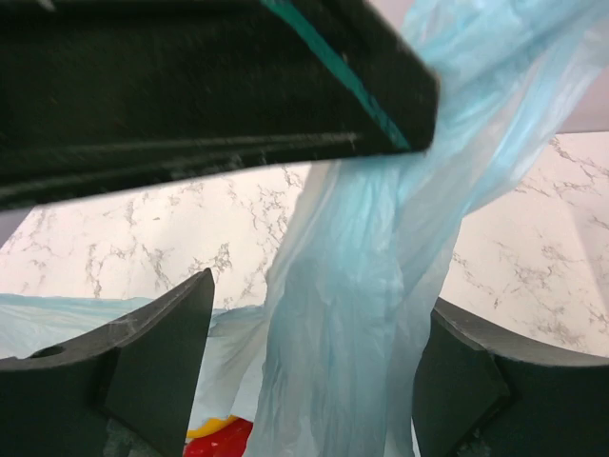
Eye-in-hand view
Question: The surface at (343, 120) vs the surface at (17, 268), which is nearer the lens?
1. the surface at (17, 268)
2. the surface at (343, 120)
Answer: 2

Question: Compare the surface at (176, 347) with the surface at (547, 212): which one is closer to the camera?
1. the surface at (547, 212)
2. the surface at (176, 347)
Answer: 2

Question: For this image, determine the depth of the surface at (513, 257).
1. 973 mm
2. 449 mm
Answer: 2

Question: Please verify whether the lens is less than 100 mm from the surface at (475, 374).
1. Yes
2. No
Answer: 1

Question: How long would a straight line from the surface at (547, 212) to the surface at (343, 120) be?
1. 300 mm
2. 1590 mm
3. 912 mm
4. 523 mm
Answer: 4

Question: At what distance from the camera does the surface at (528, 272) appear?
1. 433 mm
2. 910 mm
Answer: 1

